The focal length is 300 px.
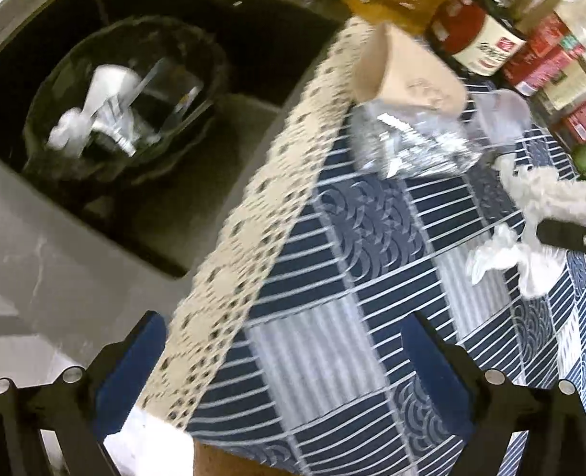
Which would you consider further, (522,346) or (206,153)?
(206,153)

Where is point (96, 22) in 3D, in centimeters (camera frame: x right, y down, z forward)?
(-32.4, -35.7, 30.7)

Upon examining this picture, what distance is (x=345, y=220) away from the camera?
198 millimetres

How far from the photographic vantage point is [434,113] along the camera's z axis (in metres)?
0.182

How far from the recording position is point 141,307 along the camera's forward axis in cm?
16.1

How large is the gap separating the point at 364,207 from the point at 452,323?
4.49 inches

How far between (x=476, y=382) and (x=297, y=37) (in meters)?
0.359

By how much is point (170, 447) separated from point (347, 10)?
3.960 feet

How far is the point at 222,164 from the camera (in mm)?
386

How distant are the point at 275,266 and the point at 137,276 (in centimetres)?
8.8

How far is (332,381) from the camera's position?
171 mm

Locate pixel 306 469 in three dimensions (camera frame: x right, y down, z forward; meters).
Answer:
(0.010, 0.154, 0.151)

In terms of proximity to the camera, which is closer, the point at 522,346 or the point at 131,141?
the point at 522,346

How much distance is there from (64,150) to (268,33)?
0.284m

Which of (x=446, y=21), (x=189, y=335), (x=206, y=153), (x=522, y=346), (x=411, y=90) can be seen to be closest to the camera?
(x=189, y=335)

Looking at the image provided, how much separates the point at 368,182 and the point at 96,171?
9.18 inches

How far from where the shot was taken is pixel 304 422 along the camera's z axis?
0.159 meters

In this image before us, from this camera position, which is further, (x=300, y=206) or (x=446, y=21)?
(x=446, y=21)

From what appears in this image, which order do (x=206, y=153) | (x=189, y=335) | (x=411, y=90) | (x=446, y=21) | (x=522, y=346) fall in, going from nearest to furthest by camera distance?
(x=189, y=335) → (x=411, y=90) → (x=522, y=346) → (x=446, y=21) → (x=206, y=153)

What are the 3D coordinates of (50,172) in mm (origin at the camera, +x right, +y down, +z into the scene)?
(-228, -60, 203)

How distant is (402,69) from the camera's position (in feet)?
0.576

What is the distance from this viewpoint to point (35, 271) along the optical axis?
0.149 meters

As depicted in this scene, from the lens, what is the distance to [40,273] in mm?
150
